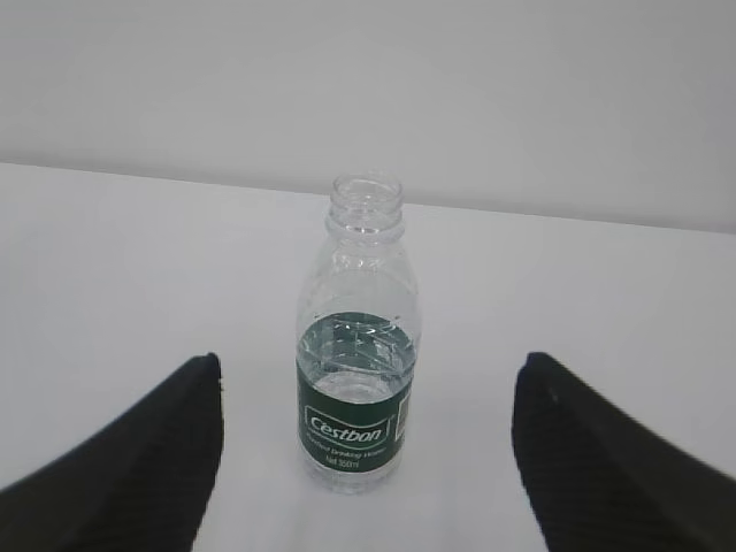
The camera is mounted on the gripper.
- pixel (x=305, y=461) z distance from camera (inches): 12.1
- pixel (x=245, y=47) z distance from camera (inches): 19.4
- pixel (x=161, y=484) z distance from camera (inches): 3.5
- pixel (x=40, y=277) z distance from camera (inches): 17.0
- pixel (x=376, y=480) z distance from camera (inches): 11.8
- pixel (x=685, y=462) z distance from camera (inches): 3.0
